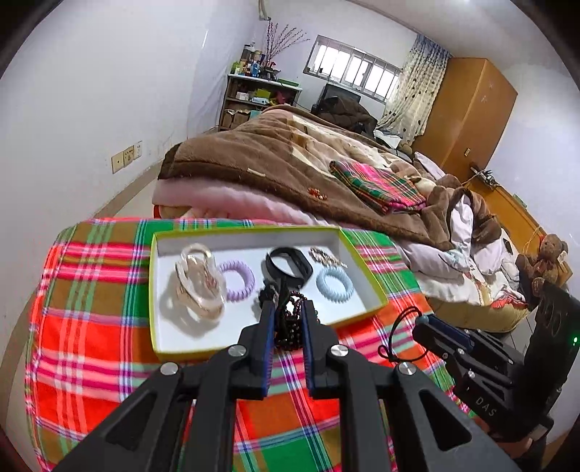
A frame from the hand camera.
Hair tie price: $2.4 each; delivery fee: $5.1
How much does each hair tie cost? Each hair tie costs $2.4.
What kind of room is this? It looks like a bedroom, with a bed and a high window at the back.
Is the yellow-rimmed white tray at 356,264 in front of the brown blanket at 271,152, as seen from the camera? Yes
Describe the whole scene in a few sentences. A white tray with a yellow-green rim sits on a plaid cloth and holds several ring-shaped items, including purple, black and light blue ones. Behind it is a bed with a brown blanket, and a teddy bear sits off to the right. Black gripper parts reach in from the bottom, and another dark robotic device is at the right edge.
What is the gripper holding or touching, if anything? It seems to be holding a dark, tangled-looking item between its black fingers.
